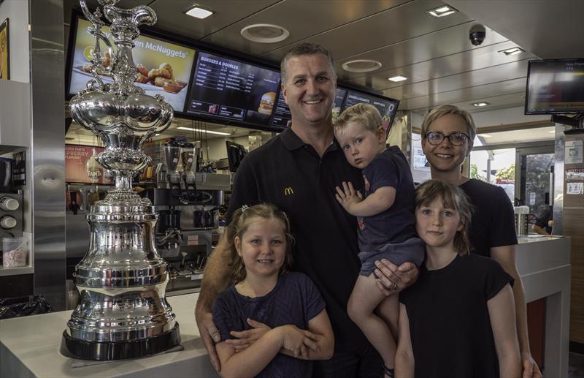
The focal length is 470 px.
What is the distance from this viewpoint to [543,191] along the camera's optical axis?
8.17 m

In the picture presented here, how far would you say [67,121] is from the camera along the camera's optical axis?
14.3 feet

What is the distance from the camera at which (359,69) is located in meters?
5.55

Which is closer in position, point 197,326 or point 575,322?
point 197,326

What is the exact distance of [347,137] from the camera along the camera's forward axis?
1.75 m

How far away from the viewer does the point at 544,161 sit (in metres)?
8.20

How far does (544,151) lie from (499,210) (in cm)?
726

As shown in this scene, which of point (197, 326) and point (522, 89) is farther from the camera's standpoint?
point (522, 89)

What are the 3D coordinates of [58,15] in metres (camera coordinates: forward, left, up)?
(3.39, 1.69, 1.25)

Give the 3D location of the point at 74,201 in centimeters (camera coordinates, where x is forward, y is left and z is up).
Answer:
(403, 187, -11)

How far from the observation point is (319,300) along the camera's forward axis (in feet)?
5.04

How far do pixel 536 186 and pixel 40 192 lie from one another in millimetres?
7823

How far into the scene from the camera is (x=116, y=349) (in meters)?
1.28

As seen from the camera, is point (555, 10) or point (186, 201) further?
point (186, 201)

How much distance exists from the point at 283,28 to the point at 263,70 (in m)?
0.81

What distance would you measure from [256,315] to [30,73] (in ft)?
9.21

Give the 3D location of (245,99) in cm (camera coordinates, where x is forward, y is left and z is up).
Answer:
(495, 49, 94)

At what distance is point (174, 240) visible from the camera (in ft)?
13.7

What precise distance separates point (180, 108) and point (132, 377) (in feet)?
11.8

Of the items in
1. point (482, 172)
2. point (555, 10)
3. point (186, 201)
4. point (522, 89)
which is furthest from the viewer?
point (482, 172)

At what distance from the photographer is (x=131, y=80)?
1.43 metres

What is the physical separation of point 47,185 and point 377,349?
274cm

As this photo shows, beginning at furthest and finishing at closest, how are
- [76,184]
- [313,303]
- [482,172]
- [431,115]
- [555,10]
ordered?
[482,172] > [76,184] > [555,10] > [431,115] > [313,303]
